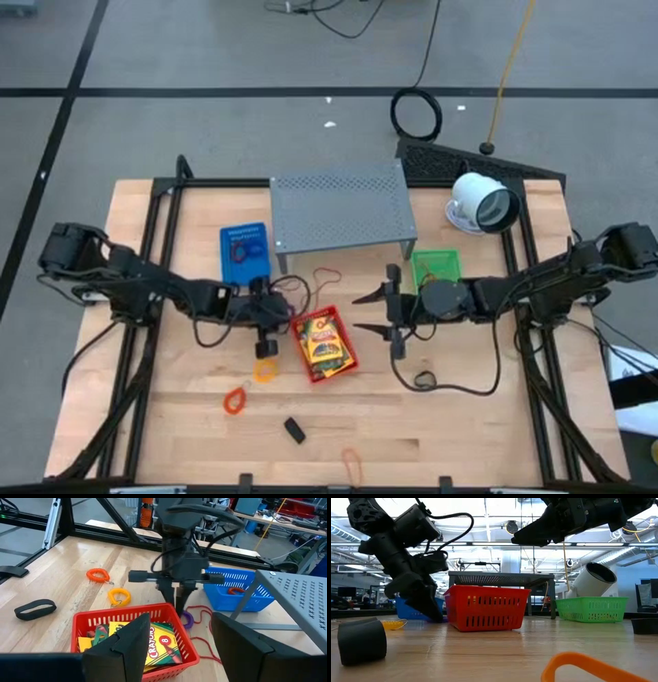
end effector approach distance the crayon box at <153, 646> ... 9cm
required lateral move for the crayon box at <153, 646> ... left
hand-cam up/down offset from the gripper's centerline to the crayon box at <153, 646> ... down by 10cm
